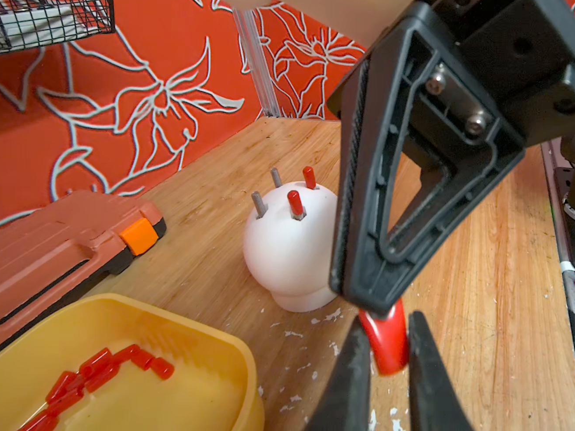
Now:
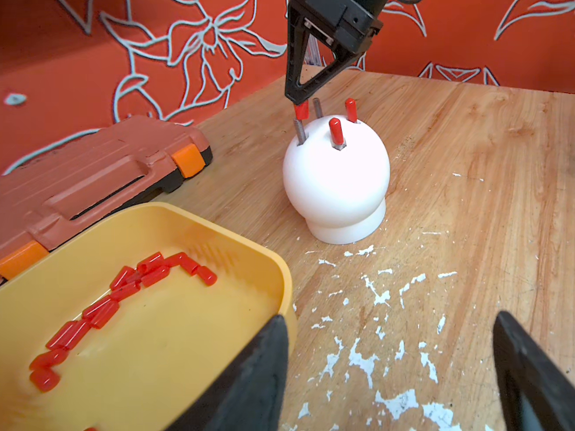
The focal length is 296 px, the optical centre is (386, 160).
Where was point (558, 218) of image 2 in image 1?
[511, 257]
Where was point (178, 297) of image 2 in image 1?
[129, 398]
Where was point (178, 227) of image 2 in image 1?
[127, 317]
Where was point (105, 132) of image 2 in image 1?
[40, 214]
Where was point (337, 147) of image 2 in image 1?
[297, 217]
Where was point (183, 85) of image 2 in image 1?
[132, 151]
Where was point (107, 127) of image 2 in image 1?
[43, 208]
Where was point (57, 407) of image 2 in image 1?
out of view
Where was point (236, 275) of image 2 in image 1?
[196, 362]
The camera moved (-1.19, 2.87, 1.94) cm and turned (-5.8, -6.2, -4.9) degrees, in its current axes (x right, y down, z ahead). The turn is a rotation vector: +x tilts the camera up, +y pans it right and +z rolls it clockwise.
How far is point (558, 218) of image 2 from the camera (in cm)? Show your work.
Match in image 1: (511, 257)
Lens distortion: small, but non-square pixels can throw off triangulation
Estimated depth: about 33.8 cm
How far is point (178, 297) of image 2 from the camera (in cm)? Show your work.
Match in image 1: (129, 398)
Lens distortion: small, but non-square pixels can throw off triangulation
Estimated depth: about 29.8 cm
